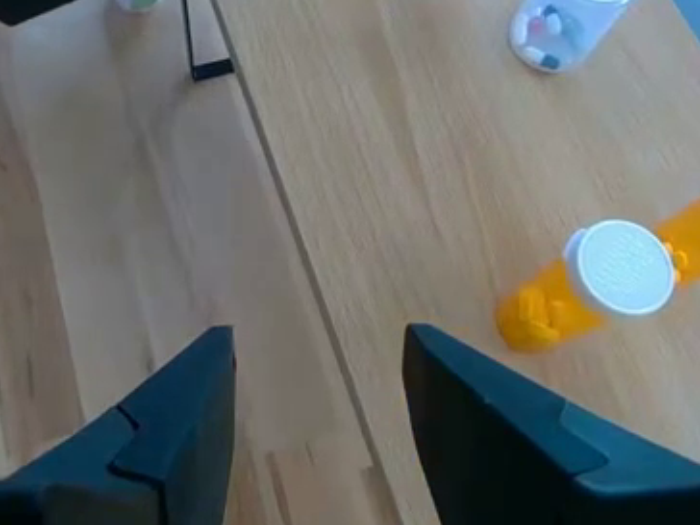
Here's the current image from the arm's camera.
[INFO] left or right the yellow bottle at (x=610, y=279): right
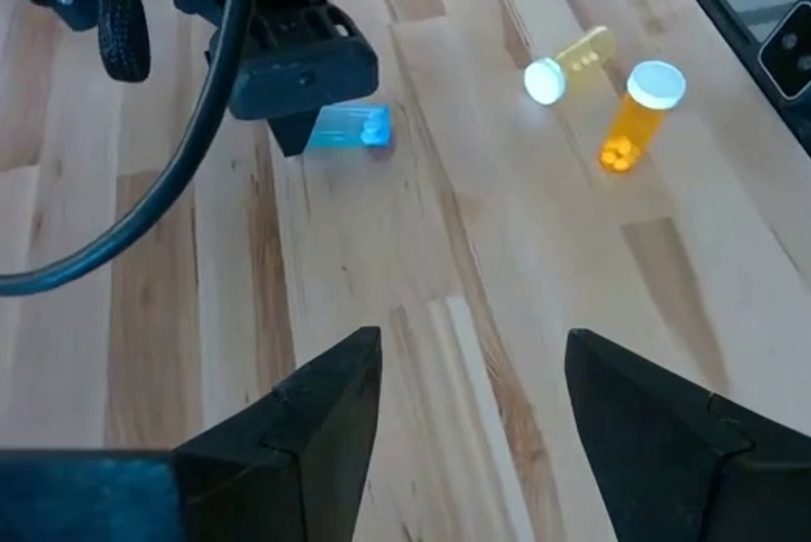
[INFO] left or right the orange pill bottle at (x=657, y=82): right
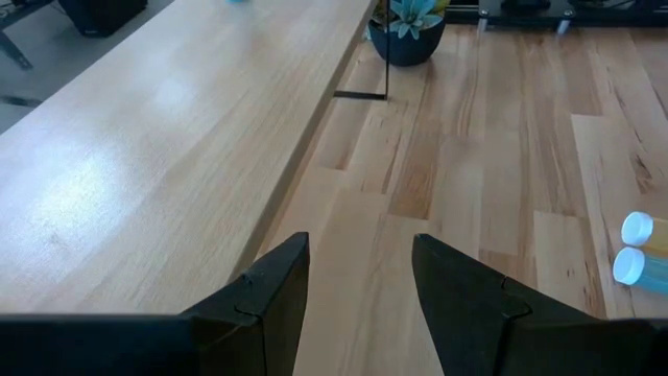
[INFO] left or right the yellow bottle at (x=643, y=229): right
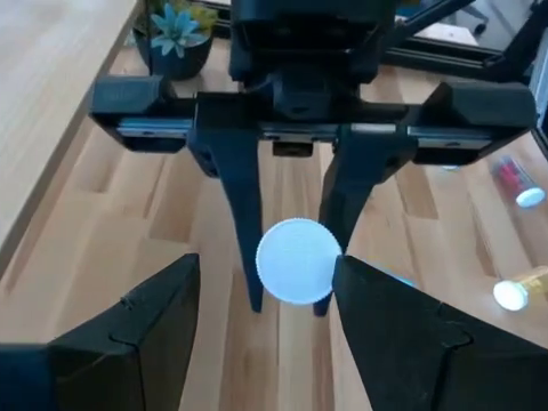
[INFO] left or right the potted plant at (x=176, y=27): left
